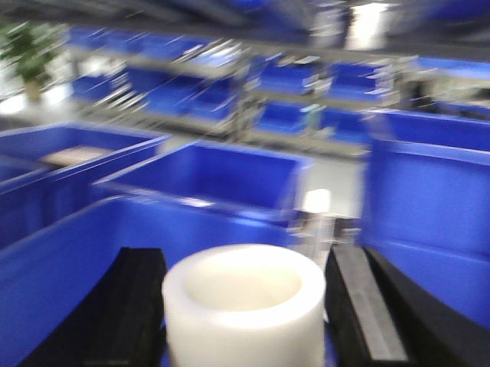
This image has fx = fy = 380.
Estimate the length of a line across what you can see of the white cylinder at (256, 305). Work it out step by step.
Real span ~ 4.3 cm
Opposite edges: (164, 305), (323, 305)
Span in the image = 323 - 164 = 159 px
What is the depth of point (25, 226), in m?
0.690
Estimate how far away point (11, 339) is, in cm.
46.9
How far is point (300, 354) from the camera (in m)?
0.096
